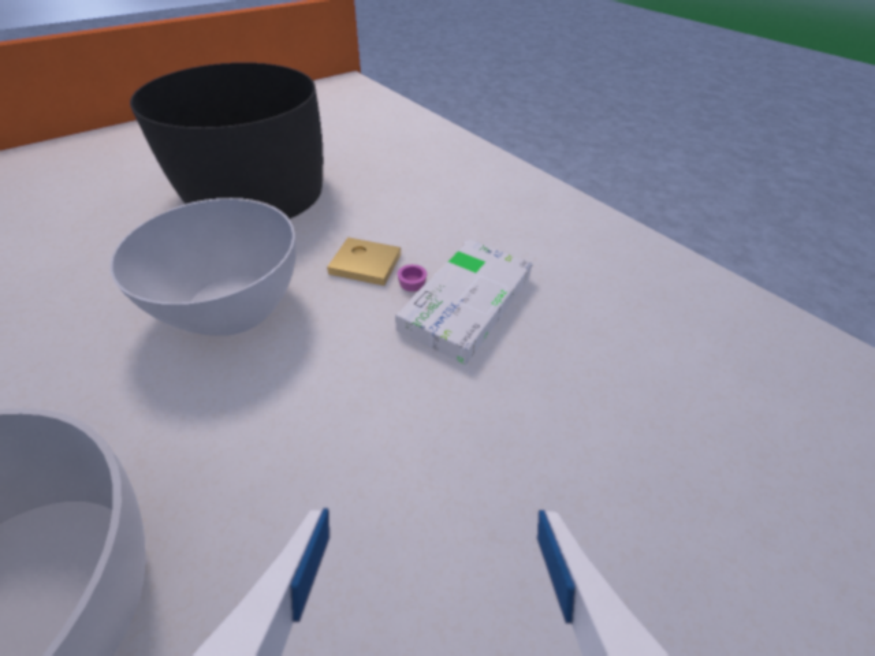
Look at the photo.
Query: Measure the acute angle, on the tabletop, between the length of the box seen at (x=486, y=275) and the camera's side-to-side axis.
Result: 58°
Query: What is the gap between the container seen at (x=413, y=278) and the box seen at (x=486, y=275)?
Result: 1 cm
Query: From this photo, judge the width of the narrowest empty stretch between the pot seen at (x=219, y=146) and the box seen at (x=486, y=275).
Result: 20 cm
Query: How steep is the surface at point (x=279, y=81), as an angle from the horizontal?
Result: 89°
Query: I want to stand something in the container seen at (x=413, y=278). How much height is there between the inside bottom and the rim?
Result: 1 cm
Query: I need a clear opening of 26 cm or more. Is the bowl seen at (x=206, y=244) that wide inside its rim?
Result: no
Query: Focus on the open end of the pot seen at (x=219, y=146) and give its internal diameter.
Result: 18 cm
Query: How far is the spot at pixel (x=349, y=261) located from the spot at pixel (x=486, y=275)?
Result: 14 cm
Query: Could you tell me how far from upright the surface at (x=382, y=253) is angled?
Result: 90°
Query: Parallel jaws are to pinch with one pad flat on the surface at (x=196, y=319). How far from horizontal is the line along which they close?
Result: 15°
